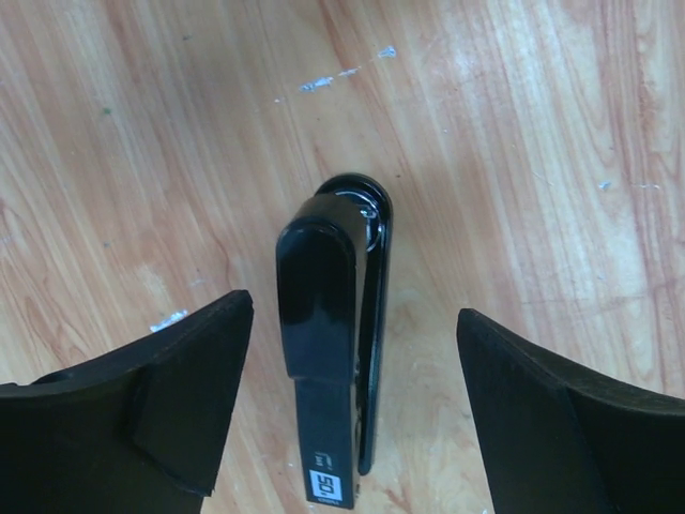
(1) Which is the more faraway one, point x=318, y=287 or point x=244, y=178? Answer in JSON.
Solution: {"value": "point x=244, y=178"}
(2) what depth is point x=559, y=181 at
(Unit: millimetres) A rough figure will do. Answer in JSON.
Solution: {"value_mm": 169}
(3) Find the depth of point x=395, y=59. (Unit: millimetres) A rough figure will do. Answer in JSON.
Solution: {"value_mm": 169}
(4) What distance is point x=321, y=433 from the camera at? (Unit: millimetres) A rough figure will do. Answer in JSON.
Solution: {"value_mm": 170}
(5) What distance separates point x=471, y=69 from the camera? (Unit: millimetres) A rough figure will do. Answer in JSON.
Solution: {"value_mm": 164}
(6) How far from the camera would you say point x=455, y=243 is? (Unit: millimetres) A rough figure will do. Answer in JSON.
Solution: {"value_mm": 184}
